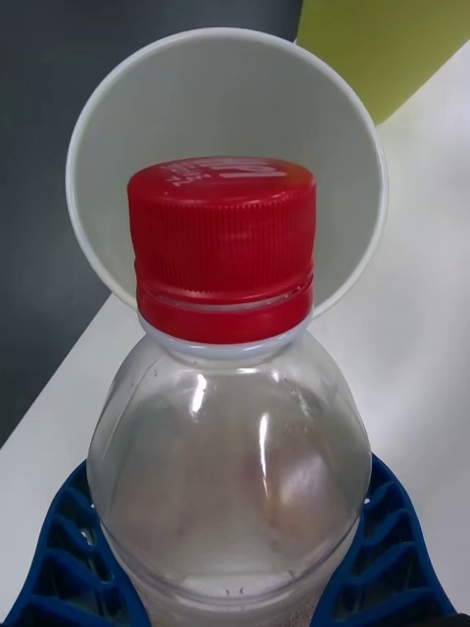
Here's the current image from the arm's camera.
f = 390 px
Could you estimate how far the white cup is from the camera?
The white cup sits about 30.0 centimeters away.
